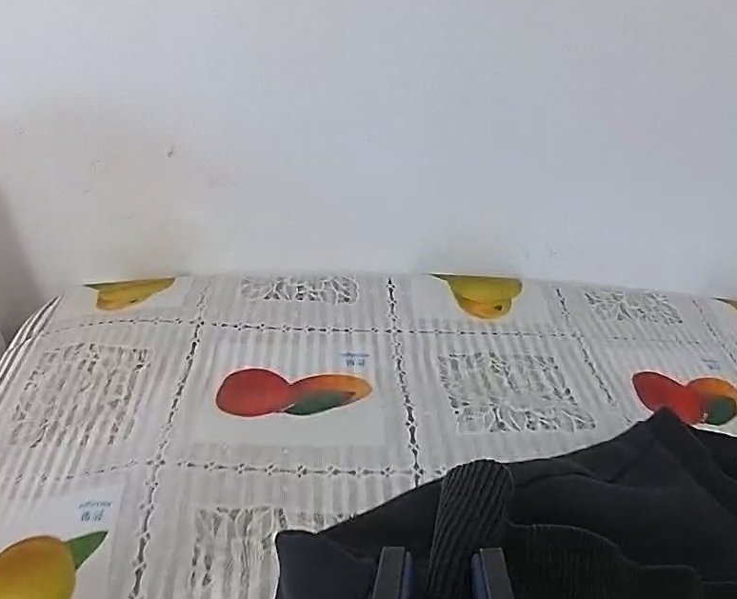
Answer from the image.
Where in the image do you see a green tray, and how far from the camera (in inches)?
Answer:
I don't see the green tray anywhere in the frame.
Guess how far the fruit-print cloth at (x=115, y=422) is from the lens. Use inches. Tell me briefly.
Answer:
11.2 inches, roughly.
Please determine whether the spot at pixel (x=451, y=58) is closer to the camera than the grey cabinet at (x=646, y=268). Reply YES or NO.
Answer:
I can't answer that: there isn't a grey cabinet in the photo.
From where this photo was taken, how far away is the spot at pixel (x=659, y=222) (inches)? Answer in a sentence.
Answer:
I'd estimate 15.9 inches.
